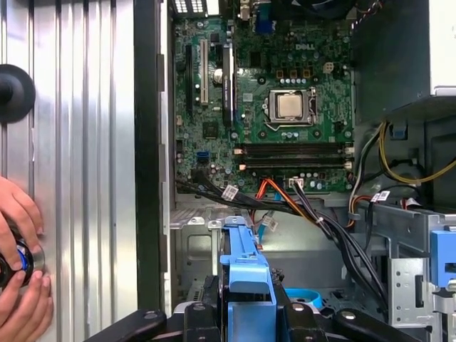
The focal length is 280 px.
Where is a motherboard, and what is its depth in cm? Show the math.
Location: (263, 97)
Endpoints: (175, 104), (351, 106)
Apparent size = sqrt((351 - 175)**2 + (106 - 104)**2) = 176 px
Real size ~ 24.3 cm
Depth = focal length * real size / apparent size = 280 * 24.3 / 176 = 38.7 cm
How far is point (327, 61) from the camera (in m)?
0.387
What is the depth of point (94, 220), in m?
0.405
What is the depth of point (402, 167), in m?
0.395
